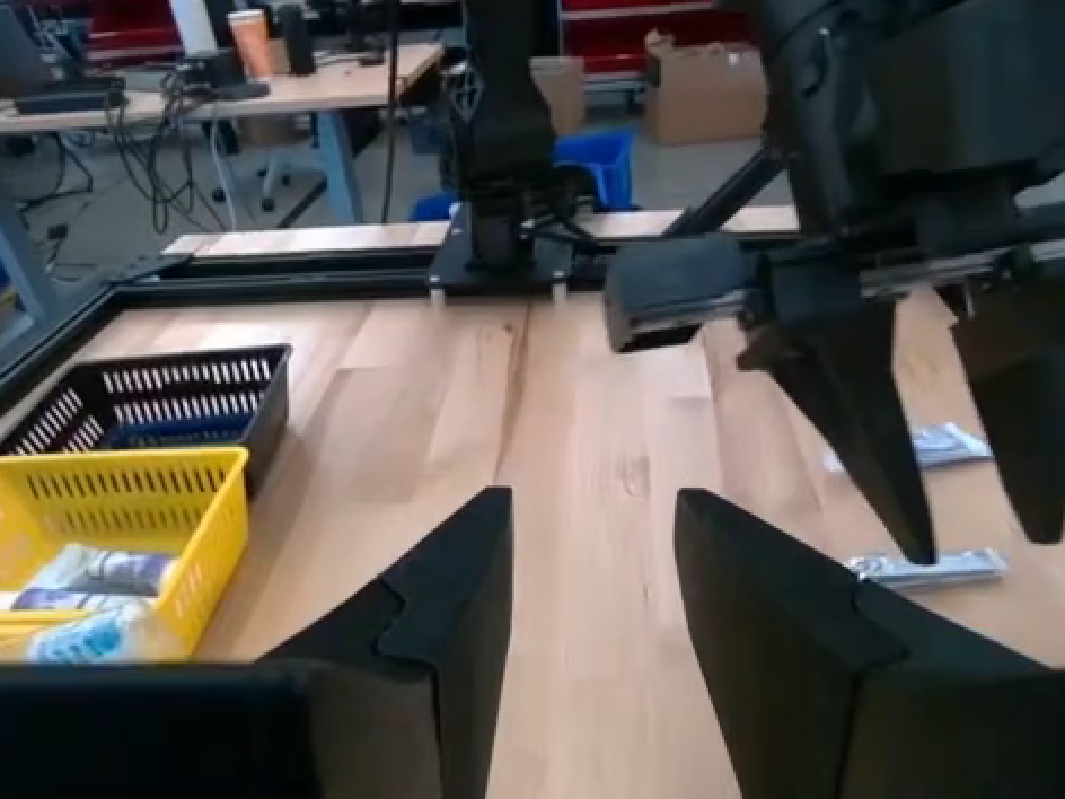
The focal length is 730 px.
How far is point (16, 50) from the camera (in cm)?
201.4
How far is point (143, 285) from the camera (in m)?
0.691
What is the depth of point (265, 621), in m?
0.364
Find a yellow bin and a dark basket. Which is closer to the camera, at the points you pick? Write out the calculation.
Yellow bin: at (122, 502), depth ≈ 40.9 cm
Dark basket: at (181, 400), depth ≈ 50.5 cm
Compare the depths: 40.9 < 50.5
Answer: yellow bin
